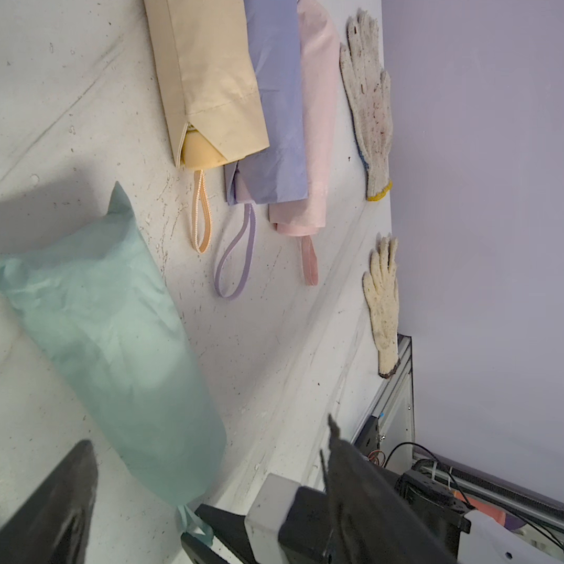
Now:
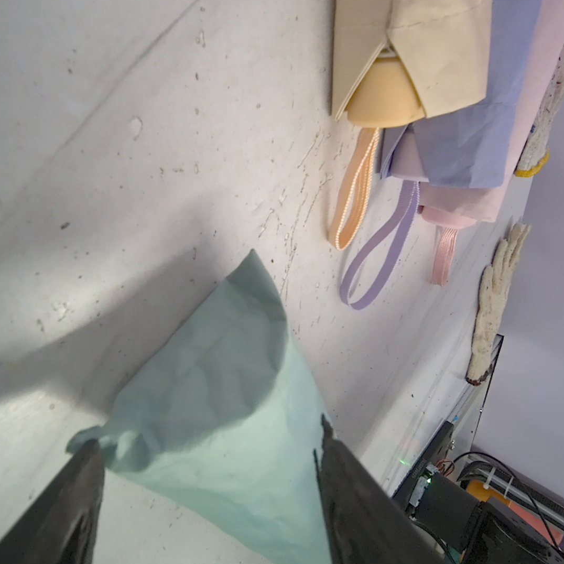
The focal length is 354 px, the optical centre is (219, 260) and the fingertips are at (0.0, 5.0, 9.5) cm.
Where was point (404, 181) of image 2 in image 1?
[245, 204]
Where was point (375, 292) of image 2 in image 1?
[243, 284]
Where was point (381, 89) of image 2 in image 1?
[196, 148]
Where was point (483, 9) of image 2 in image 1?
[248, 99]
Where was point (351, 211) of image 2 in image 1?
[203, 224]
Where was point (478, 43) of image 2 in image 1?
[248, 117]
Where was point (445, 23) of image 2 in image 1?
[218, 109]
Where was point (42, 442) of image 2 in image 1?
out of view
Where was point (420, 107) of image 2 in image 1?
[221, 156]
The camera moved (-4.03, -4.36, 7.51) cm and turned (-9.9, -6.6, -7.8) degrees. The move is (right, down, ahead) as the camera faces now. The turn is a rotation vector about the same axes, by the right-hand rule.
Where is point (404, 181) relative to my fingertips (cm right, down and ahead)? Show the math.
Same point in image 1: (245, 204)
Lens distortion: small
Corrected for the turn = (245, 204) rotated by (9.9, 6.6, 7.8) degrees = (301, 145)
Parallax in x = 301 - 404 = -103 px
Pixels from centre = 301 - 219 = 82 px
Depth = (focal length · move right - pixels from centre · move ahead) / parallax = (354 · (-4.03) - 82 · 7.51) / (-103) = (-1426.62 - 615.82) / (-103) = -2042.44 / (-103) = 19.8 cm
Right of the camera ≈ 10.3 cm
Down from the camera ≈ -4.2 cm
From the fingertips = (right, down, depth) - fingertips = (10.3, -4.2, 19.8) - (0.0, 5.0, 9.5) = (10.3, -9.2, 10.3) cm
Between the fingers? no
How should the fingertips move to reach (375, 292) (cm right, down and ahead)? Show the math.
Same point in image 1: (243, 284)
Lens distortion: small
Corrected for the turn = (243, 284) rotated by (9.9, 6.6, 7.8) degrees = (285, 229)
Parallax in x = 285 - 375 = -90 px
Pixels from centre = 285 - 219 = 66 px
Depth = (focal length · move right - pixels from centre · move ahead) / parallax = (354 · (-4.03) - 66 · 7.51) / (-90) = (-1426.62 - 495.66) / (-90) = -1922.28 / (-90) = 21.4 cm
Right of the camera = (x - centre x) · depth / focal length = (375 - 219) · 21.4 / 354 = 9.4 cm
Down from the camera = (y - centre y) · depth / focal length = (292 - 260) · 21.4 / 354 = 1.9 cm
From the fingertips = (right, down, depth) - fingertips = (9.4, 1.9, 21.4) - (0.0, 5.0, 9.5) = (9.4, -3.1, 11.9) cm
Between the fingers? no
